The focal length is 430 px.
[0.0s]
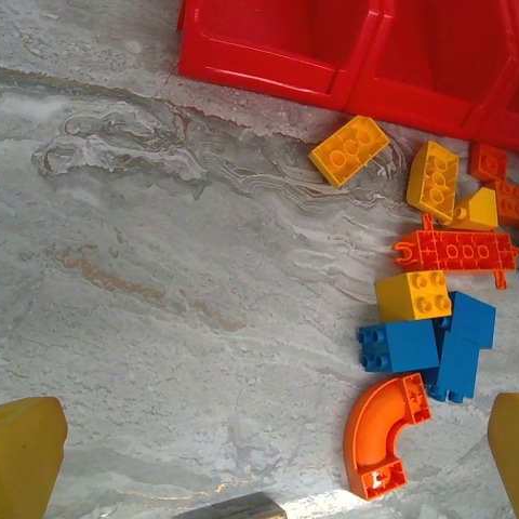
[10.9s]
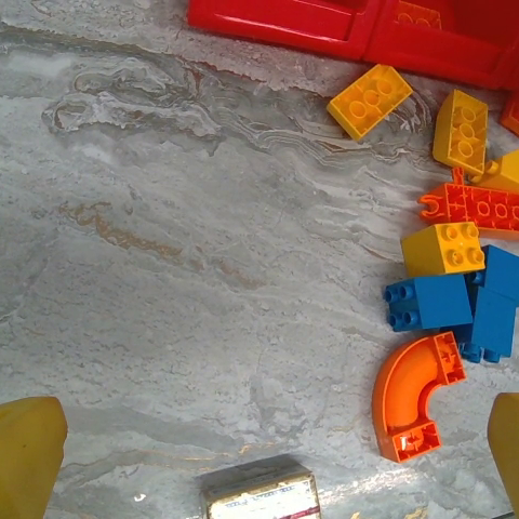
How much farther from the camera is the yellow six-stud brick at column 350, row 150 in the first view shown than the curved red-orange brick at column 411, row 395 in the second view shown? 5.1cm
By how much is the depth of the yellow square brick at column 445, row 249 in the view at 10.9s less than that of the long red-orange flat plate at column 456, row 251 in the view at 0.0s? 5.8cm
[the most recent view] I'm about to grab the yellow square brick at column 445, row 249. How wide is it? 3.2cm
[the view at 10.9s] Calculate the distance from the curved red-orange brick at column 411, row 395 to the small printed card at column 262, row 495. 11.0cm
